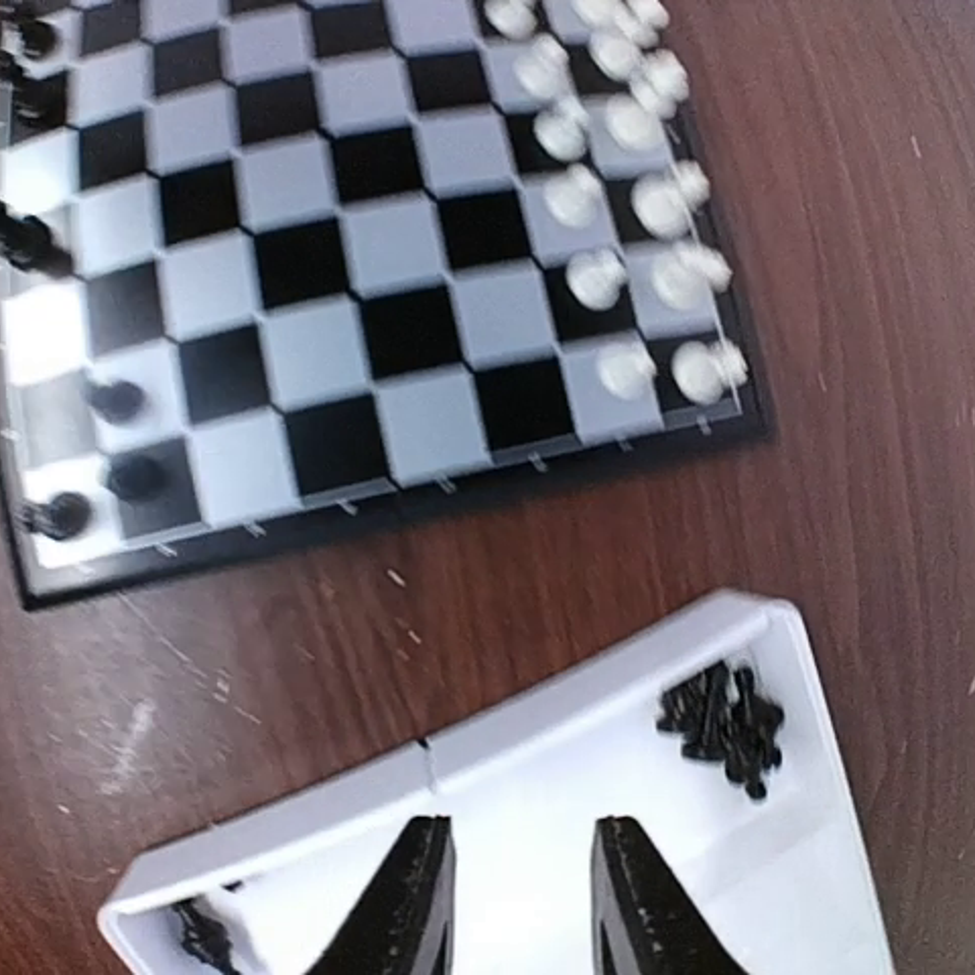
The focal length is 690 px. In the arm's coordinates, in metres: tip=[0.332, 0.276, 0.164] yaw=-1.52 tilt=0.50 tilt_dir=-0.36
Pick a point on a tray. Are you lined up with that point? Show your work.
Tray: pixel (553, 722)
Spot straight below the gripper: (431, 656)
Offset right in the picture ≈ 0.035 m
Offset up in the picture ≈ -0.017 m
Picture right, in the arm's axes = (cos(yaw), sin(yaw)) = (cos(-1.52), sin(-1.52)) = (0.051, -0.999)
Picture up, in the arm's axes = (-sin(yaw), cos(yaw)) = (0.999, 0.051)
Move = offset right * picture right + offset up * picture up = 0.035 * (0.051, -0.999) + (-0.017) * (0.999, 0.051) = (-0.015, -0.036) m
Goal = tip + move = (0.332, 0.276) + (-0.015, -0.036) = (0.317, 0.240) m
Length of the move = sqrt((-0.015)^2 + (-0.036)^2) = 0.039 m
Lined up (within 0.02 m)? 0.039 >= 0.02, so no
